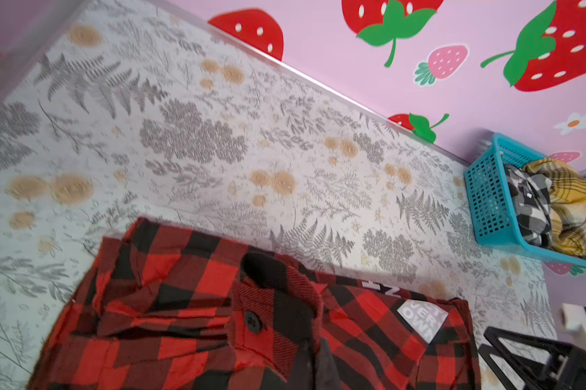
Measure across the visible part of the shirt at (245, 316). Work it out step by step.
Physical size ~ 59.1 cm
Endpoints: (59, 316), (470, 316)
Size in pixels = 470 - 59 = 411 px
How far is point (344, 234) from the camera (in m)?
0.42
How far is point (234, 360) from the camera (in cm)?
28.4
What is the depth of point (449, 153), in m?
0.62
